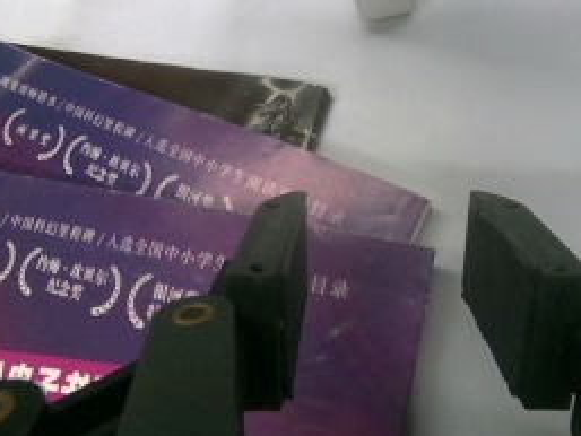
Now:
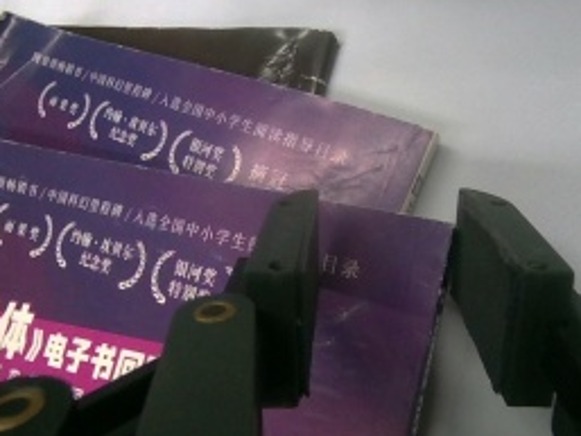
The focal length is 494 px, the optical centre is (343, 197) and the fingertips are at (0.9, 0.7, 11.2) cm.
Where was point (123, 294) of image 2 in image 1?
[96, 320]
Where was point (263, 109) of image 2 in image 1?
[255, 161]
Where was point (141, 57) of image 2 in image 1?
[124, 93]
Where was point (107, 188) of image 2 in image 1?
[78, 213]
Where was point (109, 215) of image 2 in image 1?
[80, 240]
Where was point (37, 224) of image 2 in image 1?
out of view
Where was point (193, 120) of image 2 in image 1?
[180, 165]
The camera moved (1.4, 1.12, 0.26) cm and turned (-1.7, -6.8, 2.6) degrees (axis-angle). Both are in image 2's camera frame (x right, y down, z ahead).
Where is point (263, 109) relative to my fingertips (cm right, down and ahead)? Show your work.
Same point in image 1: (255, 161)
Lens distortion: small
With the camera's turn undone = (255, 161) rotated by (1.7, 6.8, -2.6) degrees = (313, 149)
Shift in x = 313 - 263 = 50 px
Pixels from centre = 313 - 343 = -30 px
Depth = (focal length * move right - pixels from centre * move ahead) / shift = (494 * 1.4 - (-30) * 0.26) / 50 = (691.6 - (-7.8)) / 50 = 699.4 / 50 = 14.0 cm
Right of the camera = (x - centre x) * depth / focal length = (263 - 343) * 14.0 / 494 = -2.3 cm
Down from the camera = (y - centre y) * depth / focal length = (109 - 197) * 14.0 / 494 = -2.5 cm
Offset = (right, down, depth) - fingertips = (-2.3, -2.5, 14.0) - (0.9, 0.7, 11.2) = (-3.2, -3.2, 2.8) cm
If I closed now, would that point be between the fingertips? no
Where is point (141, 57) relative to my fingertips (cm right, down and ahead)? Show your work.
Same point in image 1: (124, 93)
Lens distortion: small
With the camera's turn undone = (124, 93) rotated by (1.7, 6.8, -2.6) degrees = (185, 91)
Shift in x = 185 - 141 = 44 px
Pixels from centre = 185 - 343 = -158 px
Depth = (focal length * move right - pixels from centre * move ahead) / shift = (494 * 1.4 - (-158) * 0.26) / 44 = (691.6 - (-41.08)) / 44 = 732.68 / 44 = 16.7 cm
Right of the camera = (x - centre x) * depth / focal length = (141 - 343) * 16.7 / 494 = -6.8 cm
Down from the camera = (y - centre y) * depth / focal length = (57 - 197) * 16.7 / 494 = -4.7 cm
Offset = (right, down, depth) - fingertips = (-6.8, -4.7, 16.7) - (0.9, 0.7, 11.2) = (-7.7, -5.4, 5.5) cm
If I closed now, would that point be between the fingertips? no
